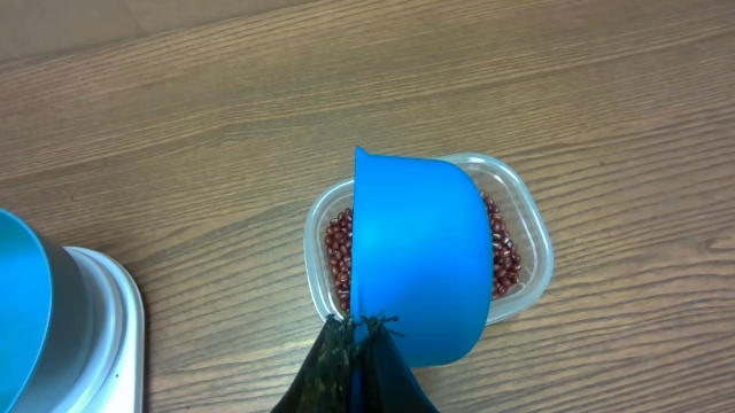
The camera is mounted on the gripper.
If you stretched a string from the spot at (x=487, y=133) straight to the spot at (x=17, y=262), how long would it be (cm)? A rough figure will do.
As the crow flies, the spot at (x=487, y=133) to the spot at (x=17, y=262) is 40 cm.
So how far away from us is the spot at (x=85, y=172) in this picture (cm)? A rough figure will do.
Along the camera's viewing axis, the spot at (x=85, y=172) is 36 cm out.
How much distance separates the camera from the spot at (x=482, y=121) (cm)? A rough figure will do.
The spot at (x=482, y=121) lies at roughly 36 cm from the camera.
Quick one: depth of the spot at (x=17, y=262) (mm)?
From the lens, the spot at (x=17, y=262) is about 273 mm away.
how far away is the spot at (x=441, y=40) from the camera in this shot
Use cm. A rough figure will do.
From the lens, the spot at (x=441, y=40) is about 41 cm away.
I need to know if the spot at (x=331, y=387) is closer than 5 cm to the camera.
No.
